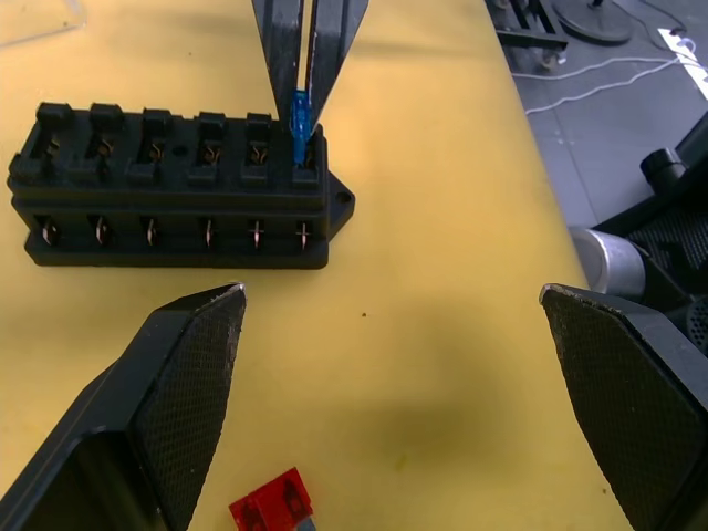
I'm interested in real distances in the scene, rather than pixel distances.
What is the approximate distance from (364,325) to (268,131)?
0.069 m

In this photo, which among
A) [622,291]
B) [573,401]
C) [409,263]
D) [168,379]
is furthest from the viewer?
[622,291]

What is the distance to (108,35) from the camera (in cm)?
21.1

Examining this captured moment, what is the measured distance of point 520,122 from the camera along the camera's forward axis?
0.206 m

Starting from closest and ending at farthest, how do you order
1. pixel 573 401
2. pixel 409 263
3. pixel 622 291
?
1. pixel 573 401
2. pixel 409 263
3. pixel 622 291

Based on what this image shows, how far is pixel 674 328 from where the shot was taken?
7.0 centimetres

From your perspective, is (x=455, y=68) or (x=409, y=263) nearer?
(x=409, y=263)

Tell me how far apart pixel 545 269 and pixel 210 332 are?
0.415 ft

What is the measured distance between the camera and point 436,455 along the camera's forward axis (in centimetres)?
11.9

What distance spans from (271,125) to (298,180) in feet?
0.085

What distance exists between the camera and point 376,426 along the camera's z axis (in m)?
0.123

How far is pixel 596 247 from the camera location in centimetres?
36.9

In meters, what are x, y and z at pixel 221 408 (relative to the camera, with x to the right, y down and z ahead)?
(-0.025, 0.029, 0.083)

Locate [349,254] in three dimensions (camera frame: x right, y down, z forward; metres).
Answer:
(0.000, -0.002, 0.154)

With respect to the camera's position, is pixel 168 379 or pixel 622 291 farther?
pixel 622 291

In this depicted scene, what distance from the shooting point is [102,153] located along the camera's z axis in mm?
134

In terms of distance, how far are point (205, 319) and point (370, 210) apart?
0.100m

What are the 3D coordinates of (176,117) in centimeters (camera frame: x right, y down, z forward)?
(-5.6, -4.6, 14.1)

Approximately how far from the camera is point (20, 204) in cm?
12.4

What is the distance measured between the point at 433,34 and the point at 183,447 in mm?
245

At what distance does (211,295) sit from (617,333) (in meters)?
0.075

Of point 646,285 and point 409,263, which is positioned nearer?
point 409,263

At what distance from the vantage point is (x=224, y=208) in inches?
5.12
